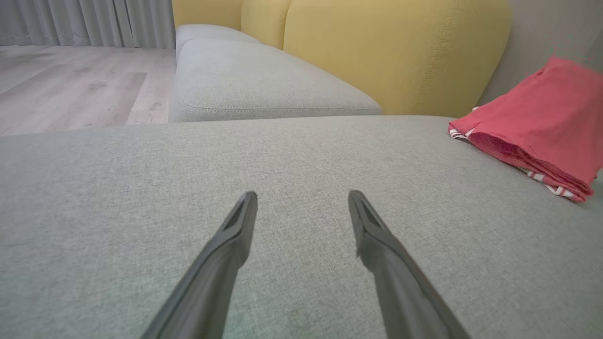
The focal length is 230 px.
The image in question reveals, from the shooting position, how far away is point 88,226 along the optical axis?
0.443ft

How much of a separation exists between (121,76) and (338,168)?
6.862 feet

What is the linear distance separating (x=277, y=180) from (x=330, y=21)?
3.310ft

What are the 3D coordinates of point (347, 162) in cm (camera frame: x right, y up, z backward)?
(4.7, 1.8, -23.5)

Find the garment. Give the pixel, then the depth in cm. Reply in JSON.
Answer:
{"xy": [541, 123], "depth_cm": 27.6}

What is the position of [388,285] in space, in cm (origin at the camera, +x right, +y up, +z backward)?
(2.6, -3.2, -6.9)

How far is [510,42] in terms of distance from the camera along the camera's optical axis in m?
0.631

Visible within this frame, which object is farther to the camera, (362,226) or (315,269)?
(315,269)

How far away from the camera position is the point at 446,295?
0.133 m

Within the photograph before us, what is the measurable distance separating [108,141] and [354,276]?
0.261 m

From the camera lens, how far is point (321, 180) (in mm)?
203

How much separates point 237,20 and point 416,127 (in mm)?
2479

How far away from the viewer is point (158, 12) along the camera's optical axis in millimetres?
2588

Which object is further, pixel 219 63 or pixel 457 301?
pixel 219 63

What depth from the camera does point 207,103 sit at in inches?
18.42

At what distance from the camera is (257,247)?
0.457 ft

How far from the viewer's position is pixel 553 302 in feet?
0.461

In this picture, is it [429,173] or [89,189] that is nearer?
[89,189]
